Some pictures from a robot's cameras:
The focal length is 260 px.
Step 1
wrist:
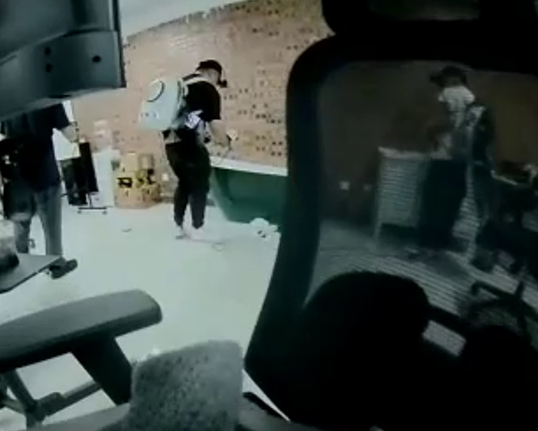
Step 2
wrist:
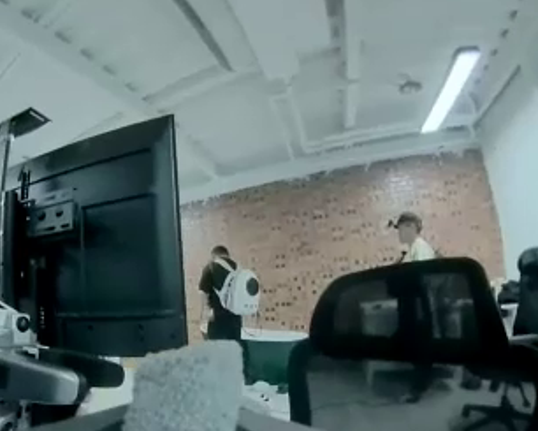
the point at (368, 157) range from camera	3.47 meters.
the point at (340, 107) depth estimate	3.06 meters.
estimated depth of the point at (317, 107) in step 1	0.36 meters.
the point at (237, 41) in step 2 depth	1.62 meters.
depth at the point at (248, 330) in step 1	1.31 meters.
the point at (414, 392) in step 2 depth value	0.41 meters.
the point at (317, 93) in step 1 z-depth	0.36 meters.
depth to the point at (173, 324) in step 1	1.26 meters.
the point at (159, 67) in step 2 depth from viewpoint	1.97 meters.
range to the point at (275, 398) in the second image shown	2.29 meters.
